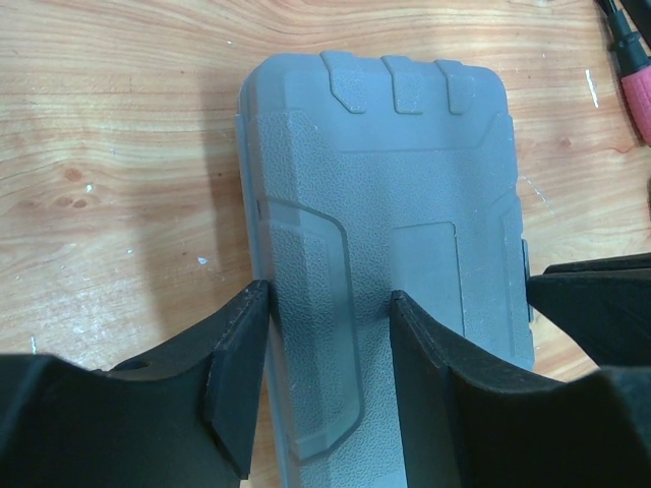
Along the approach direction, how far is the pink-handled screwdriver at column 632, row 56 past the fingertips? ~7.5 inches
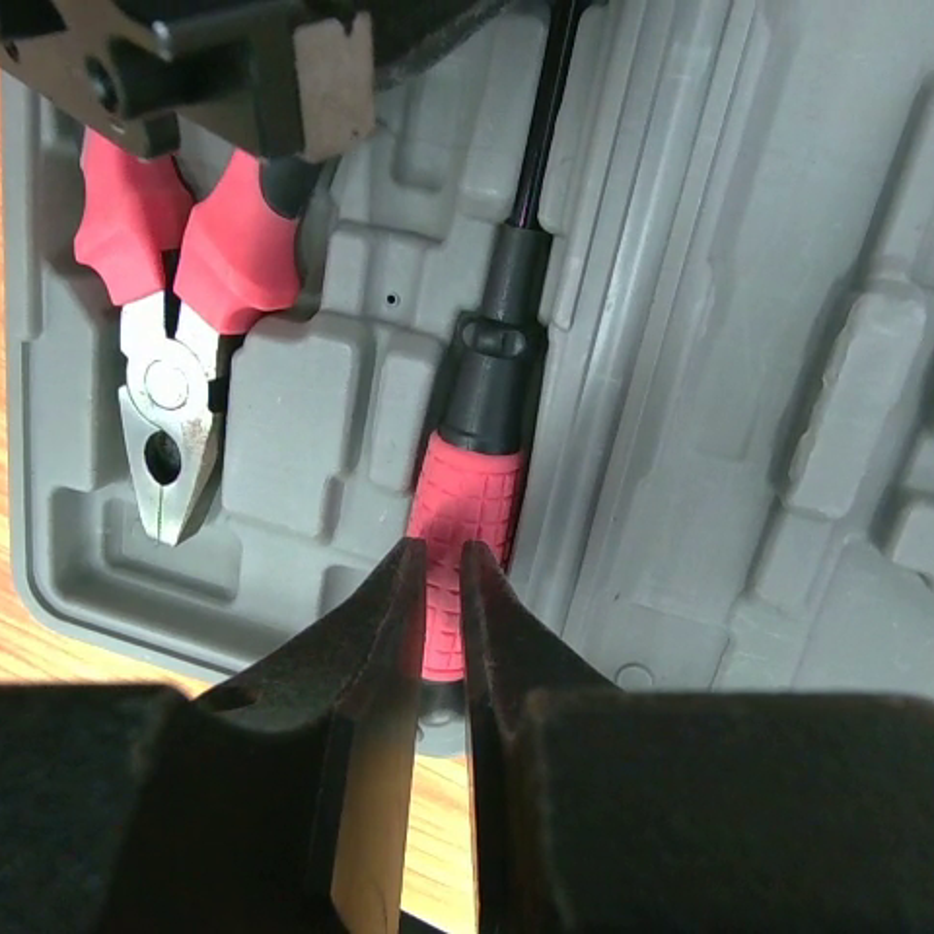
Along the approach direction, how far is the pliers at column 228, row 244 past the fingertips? ~1.7 inches
